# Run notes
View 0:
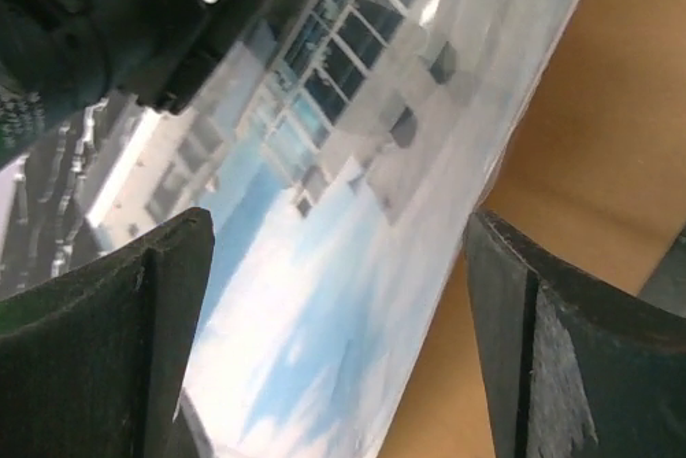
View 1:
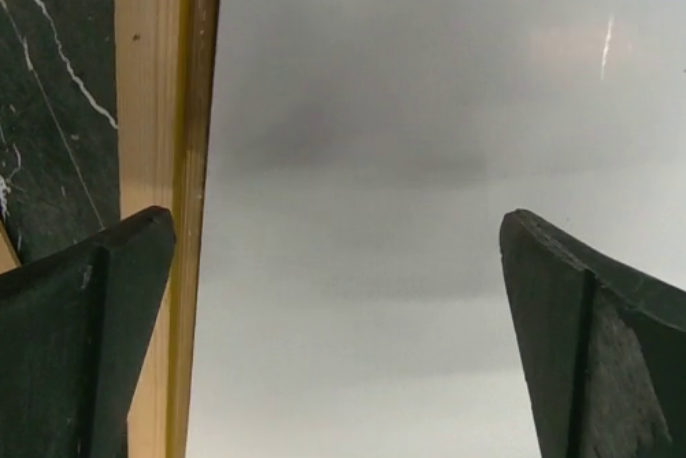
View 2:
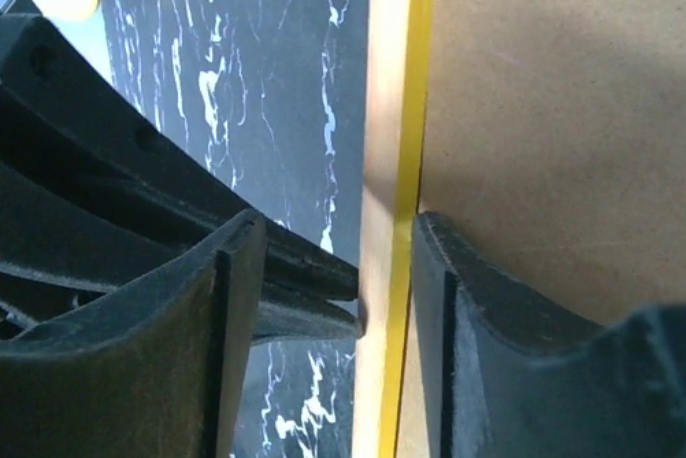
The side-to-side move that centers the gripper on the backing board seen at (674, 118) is 56 mm right.
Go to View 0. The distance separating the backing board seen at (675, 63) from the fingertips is 151 mm.
